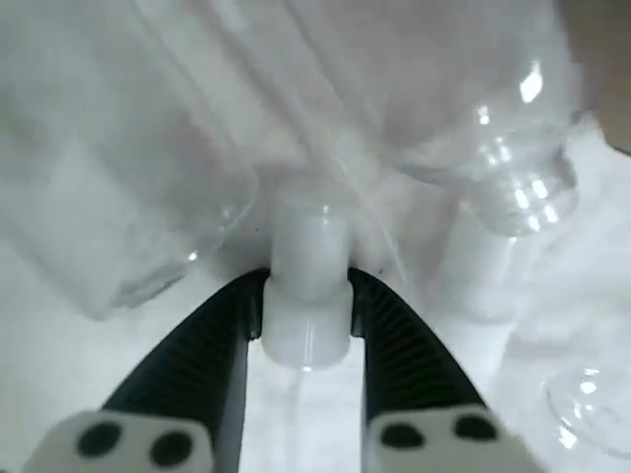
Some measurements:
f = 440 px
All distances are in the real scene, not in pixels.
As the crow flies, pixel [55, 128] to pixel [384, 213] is 88mm.
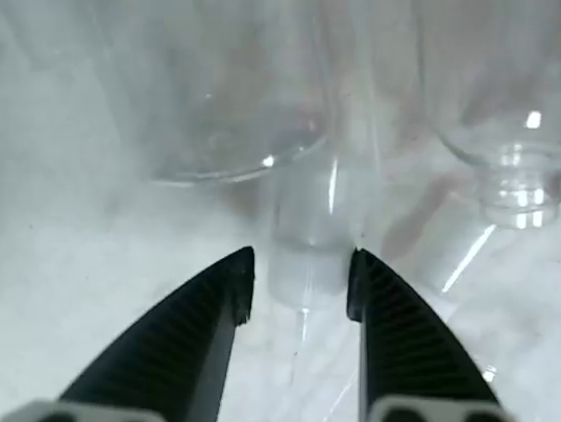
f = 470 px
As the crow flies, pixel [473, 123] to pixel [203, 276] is 90mm.
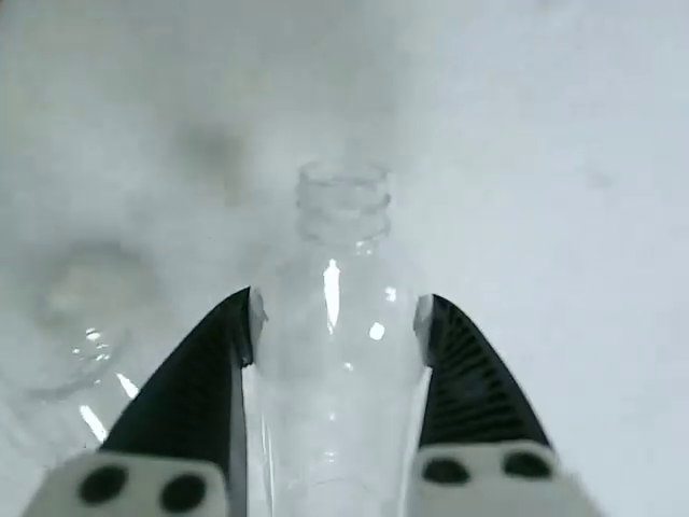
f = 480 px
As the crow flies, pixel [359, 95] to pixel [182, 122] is 53mm.
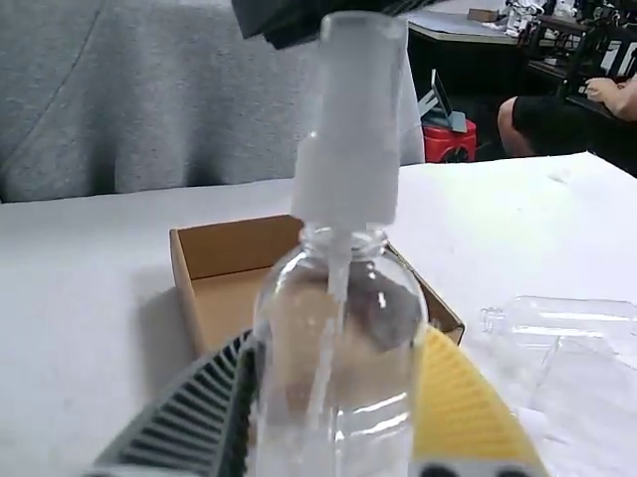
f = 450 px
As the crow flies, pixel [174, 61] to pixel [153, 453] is 451mm.
